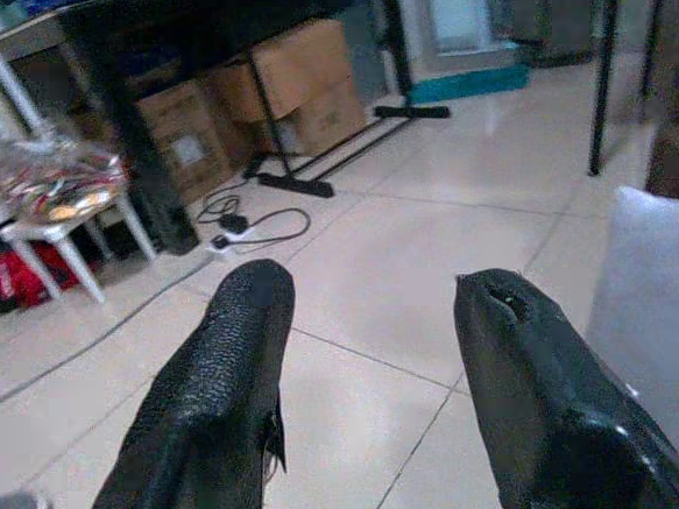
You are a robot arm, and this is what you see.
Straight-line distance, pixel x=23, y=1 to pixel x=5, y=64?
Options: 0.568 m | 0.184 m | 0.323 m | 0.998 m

0.184 m

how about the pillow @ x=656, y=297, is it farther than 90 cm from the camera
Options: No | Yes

No

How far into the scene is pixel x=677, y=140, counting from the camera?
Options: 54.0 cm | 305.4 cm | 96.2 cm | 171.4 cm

54.0 cm

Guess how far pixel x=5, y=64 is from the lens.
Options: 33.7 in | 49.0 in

49.0 in

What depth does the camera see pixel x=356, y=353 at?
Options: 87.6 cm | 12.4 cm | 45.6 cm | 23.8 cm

87.6 cm

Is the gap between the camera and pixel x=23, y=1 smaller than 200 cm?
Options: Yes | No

Yes

